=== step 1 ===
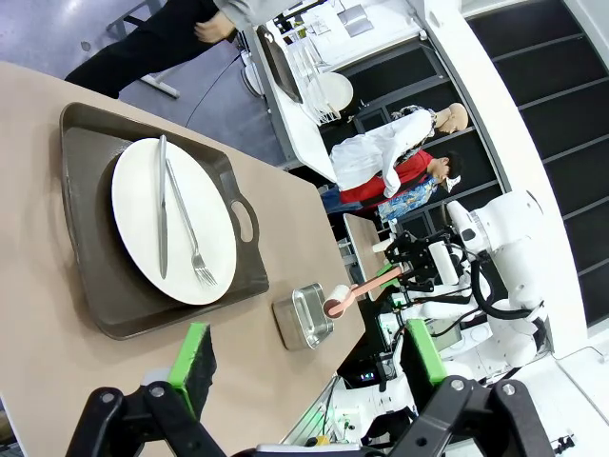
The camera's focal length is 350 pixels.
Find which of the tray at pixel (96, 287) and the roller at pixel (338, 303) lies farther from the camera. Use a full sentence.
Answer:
From the camera's viewpoint, the farther of the tray at pixel (96, 287) and the roller at pixel (338, 303) is the roller.
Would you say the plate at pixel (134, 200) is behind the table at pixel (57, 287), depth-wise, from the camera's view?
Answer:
Yep
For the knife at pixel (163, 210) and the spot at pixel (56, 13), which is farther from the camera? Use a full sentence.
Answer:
Looking at the knife at pixel (163, 210) and the spot at pixel (56, 13), the one further back is the spot at pixel (56, 13).
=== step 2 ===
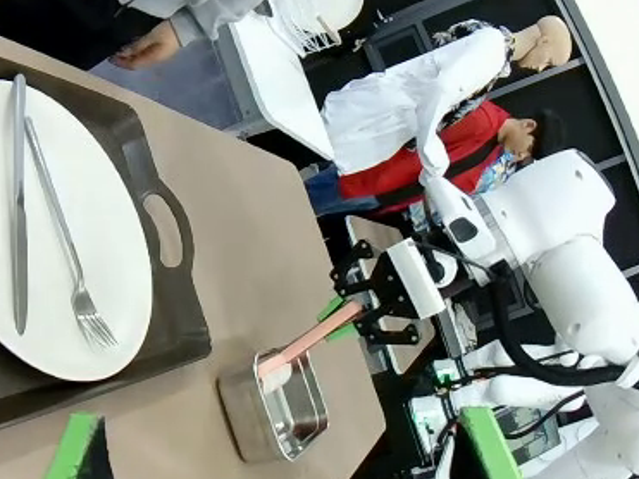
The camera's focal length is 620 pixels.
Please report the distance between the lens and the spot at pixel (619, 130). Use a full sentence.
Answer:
Measured from the camera, the spot at pixel (619, 130) is 404 cm away.
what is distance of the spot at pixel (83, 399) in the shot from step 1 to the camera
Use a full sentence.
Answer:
In camera coordinates, the spot at pixel (83, 399) in the shot from step 1 has a depth of 26 cm.
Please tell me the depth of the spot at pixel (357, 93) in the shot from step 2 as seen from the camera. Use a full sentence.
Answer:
The spot at pixel (357, 93) in the shot from step 2 is at a depth of 203 cm.
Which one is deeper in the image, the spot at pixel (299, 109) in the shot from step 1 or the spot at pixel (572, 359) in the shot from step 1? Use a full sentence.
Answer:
Of the spot at pixel (572, 359) in the shot from step 1 and the spot at pixel (299, 109) in the shot from step 1, the camera is farther from the spot at pixel (572, 359) in the shot from step 1.
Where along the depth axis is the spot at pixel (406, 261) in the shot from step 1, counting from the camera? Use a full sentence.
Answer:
The image puts the spot at pixel (406, 261) in the shot from step 1 at a depth of 65 cm.
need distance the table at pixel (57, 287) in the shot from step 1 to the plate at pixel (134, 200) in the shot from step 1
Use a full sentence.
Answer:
The distance of the table at pixel (57, 287) in the shot from step 1 from the plate at pixel (134, 200) in the shot from step 1 is about 16 cm.
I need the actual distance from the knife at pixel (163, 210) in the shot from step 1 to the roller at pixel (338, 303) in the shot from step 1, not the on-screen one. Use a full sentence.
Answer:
Going straight from the knife at pixel (163, 210) in the shot from step 1 to the roller at pixel (338, 303) in the shot from step 1 covers 38 cm.
